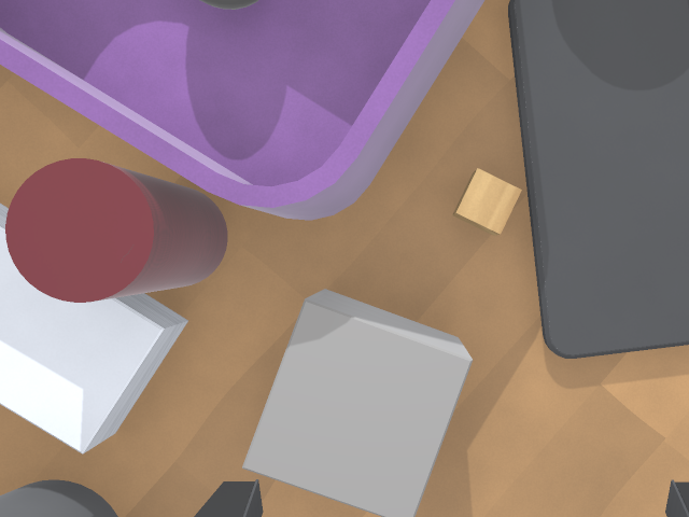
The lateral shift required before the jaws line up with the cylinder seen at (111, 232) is 0.101 m left.
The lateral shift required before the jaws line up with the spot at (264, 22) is 0.078 m left.
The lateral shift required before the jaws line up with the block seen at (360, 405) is 0.032 m left.
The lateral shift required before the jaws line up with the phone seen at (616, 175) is 0.067 m right.
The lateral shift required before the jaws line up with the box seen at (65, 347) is 0.142 m left.
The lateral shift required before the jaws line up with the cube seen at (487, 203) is 0.013 m right.
